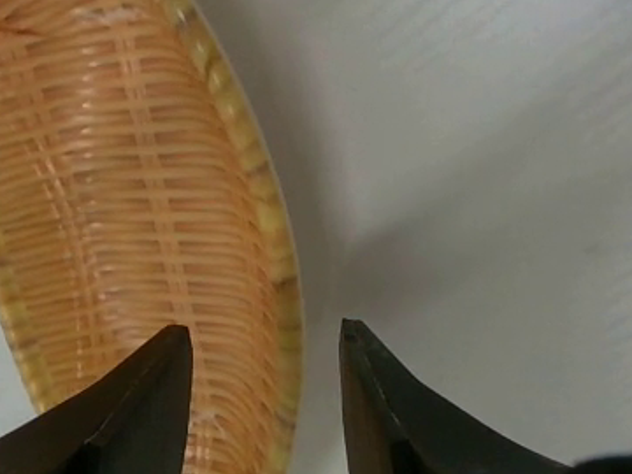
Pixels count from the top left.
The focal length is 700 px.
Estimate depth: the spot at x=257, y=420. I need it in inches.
8.0 inches
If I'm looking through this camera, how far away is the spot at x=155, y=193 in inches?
7.9 inches
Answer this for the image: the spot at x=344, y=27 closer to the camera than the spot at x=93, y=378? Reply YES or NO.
YES
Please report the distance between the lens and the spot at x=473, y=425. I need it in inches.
3.5 inches
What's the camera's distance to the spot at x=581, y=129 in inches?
6.3 inches
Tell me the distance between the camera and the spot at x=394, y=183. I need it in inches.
7.2 inches
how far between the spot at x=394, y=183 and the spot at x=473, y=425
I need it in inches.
4.0 inches
